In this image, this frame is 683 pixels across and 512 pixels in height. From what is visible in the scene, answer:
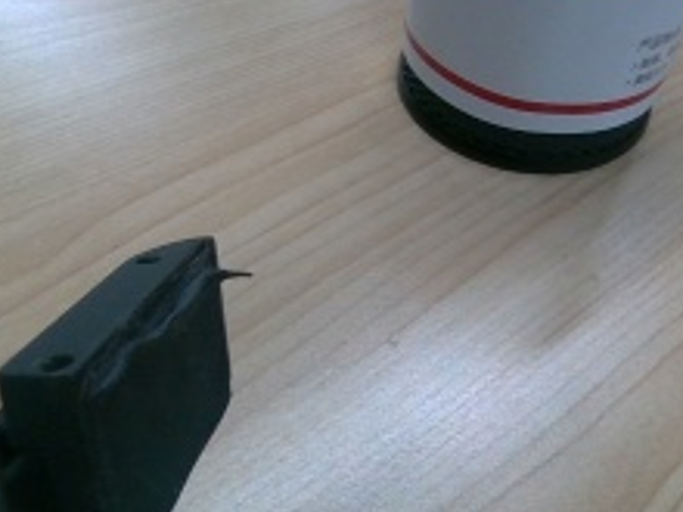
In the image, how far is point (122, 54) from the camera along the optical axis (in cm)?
23.2

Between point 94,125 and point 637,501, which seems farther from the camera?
point 94,125

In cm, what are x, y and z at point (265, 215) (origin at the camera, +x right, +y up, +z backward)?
(-2.0, 1.1, -18.7)

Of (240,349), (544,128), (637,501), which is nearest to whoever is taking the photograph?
(637,501)

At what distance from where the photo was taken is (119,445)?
0.074 meters

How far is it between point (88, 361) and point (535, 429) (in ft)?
0.342

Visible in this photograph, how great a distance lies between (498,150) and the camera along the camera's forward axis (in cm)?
19.3

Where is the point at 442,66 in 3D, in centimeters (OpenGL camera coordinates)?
(2.8, 5.2, -18.6)

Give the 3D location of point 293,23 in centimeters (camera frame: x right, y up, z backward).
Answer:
(-1.6, 8.1, -24.3)

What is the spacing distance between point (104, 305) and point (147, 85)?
152mm

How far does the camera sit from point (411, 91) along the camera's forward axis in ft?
0.681

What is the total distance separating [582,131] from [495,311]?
6.0 cm

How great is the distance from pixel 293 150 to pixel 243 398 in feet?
0.262

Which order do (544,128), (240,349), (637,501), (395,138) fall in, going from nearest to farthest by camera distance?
(637,501) → (240,349) → (544,128) → (395,138)

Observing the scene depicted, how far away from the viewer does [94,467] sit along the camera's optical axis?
71mm

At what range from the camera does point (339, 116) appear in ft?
0.696

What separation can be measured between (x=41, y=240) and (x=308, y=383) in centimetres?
8.0

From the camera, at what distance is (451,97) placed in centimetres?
18.9

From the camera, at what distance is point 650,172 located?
19.5 centimetres

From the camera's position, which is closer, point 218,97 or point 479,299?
point 479,299

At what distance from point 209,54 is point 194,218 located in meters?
0.072

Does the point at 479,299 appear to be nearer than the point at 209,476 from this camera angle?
No

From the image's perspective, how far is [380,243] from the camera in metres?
0.180
